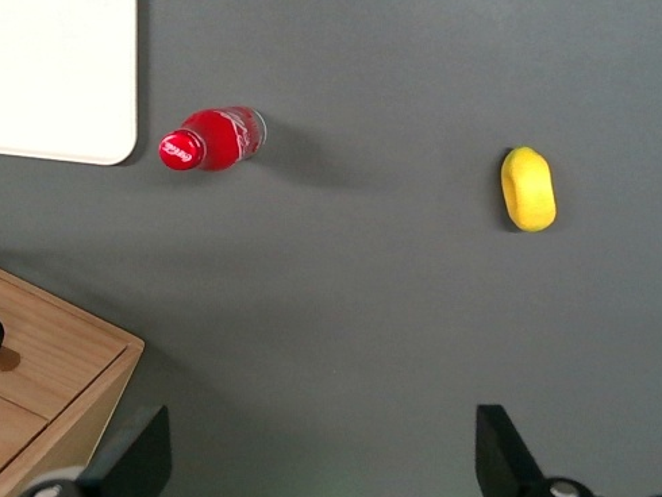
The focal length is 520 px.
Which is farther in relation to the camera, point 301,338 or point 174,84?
point 301,338

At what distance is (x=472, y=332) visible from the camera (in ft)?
1.90

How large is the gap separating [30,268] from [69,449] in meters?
0.21

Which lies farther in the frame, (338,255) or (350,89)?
(338,255)

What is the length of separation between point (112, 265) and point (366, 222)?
28.2 cm

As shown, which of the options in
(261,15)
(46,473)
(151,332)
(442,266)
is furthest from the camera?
(151,332)

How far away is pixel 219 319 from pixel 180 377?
9.0 centimetres

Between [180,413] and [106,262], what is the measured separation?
0.20 m

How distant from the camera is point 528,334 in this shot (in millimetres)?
576

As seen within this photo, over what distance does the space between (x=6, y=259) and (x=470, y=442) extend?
57.1 cm

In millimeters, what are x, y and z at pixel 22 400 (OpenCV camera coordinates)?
(-259, 128, 445)

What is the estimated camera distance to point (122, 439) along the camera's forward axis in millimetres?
122

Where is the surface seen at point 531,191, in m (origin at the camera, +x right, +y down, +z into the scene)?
(0.189, -0.054, 0.481)

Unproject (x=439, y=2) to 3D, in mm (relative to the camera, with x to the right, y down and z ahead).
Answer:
(104, -235, 484)

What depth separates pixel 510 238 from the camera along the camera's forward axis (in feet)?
1.79

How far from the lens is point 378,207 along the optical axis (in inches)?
21.41

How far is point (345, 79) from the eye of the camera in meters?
0.51

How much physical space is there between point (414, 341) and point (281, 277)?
0.16 metres

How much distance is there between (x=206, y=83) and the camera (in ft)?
1.70

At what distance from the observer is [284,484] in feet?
2.13

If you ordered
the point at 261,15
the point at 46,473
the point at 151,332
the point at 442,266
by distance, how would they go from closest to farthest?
1. the point at 46,473
2. the point at 261,15
3. the point at 442,266
4. the point at 151,332

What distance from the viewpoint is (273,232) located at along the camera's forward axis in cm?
55.8
